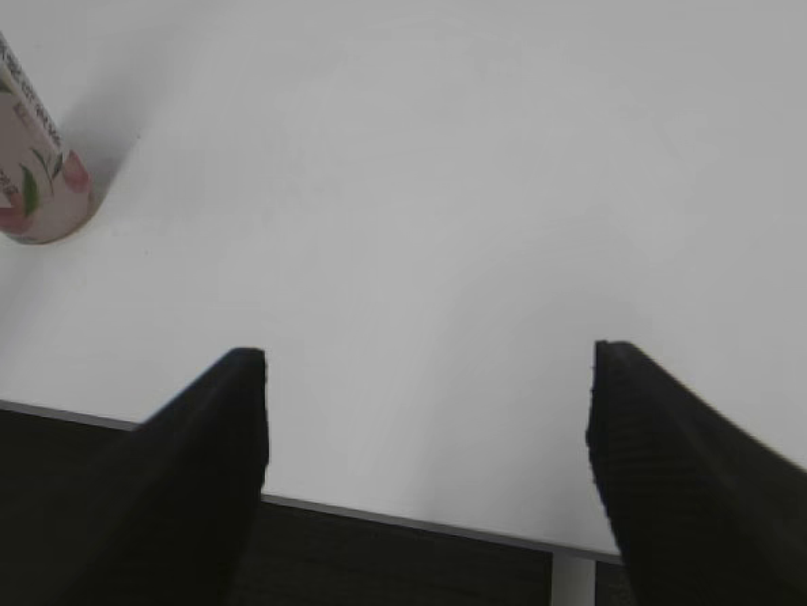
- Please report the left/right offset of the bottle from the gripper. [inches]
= 8.4 to the left
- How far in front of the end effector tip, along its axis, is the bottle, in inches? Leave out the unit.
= 10.6
